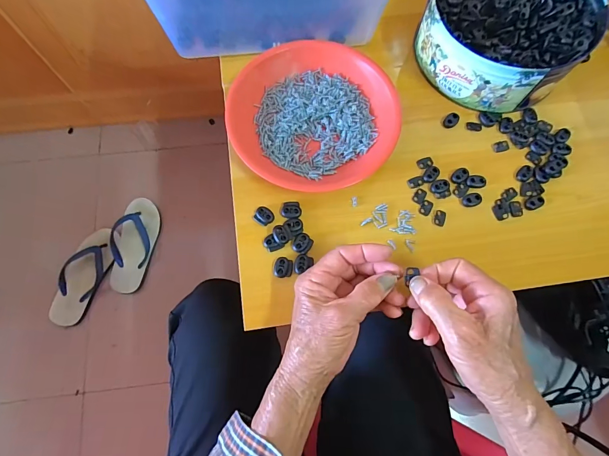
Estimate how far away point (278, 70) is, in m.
0.400
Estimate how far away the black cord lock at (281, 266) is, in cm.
37.0
